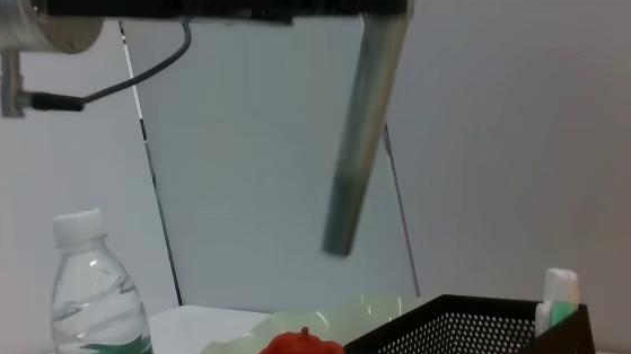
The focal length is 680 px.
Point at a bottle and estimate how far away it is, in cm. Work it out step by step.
Position in the image: (101, 330)
Endpoints: (54, 334), (145, 315)
Size in the image = √((145 - 54)² + (334 - 315)²) = 93 px
Real size ≈ 5.8 cm
Distance from the camera = focal length · real size / size in the image = 680 · 5.8 / 93 = 42.4 cm
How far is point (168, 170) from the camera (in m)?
0.899
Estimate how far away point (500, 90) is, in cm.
53.9
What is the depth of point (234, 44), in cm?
75.7
